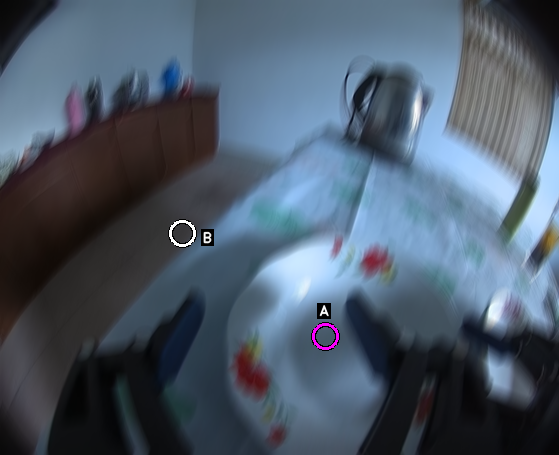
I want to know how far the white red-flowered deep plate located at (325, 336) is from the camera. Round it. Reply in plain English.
It's 5in away.
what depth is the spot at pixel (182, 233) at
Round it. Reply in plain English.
Estimated at 52in.
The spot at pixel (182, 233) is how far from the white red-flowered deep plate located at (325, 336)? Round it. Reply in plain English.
Roughly 53in.
